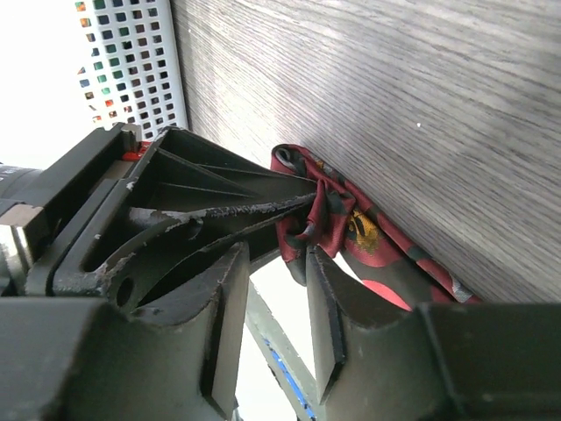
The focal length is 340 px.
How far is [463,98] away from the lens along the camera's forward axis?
0.103 meters

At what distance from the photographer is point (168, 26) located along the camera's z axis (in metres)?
0.295

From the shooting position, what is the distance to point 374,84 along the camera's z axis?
0.132m

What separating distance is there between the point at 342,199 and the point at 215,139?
0.193 m

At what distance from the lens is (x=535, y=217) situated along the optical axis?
0.315 ft

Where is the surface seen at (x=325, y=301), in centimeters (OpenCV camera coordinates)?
(1.1, 2.2, 8.4)

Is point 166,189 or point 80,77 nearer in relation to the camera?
point 166,189

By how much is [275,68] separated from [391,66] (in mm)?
84

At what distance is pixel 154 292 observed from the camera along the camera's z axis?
0.113 meters

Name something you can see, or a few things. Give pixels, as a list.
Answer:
- maroon tie (368,237)

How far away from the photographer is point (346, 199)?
158 millimetres

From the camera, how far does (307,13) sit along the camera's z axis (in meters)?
0.152

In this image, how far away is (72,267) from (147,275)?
2.4 centimetres

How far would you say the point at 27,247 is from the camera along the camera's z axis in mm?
80

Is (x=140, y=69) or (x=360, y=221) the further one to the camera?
(x=140, y=69)

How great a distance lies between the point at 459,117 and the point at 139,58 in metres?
0.276

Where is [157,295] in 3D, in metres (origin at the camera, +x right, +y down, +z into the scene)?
(-0.042, 0.029, 0.115)

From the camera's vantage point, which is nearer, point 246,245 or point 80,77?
point 246,245
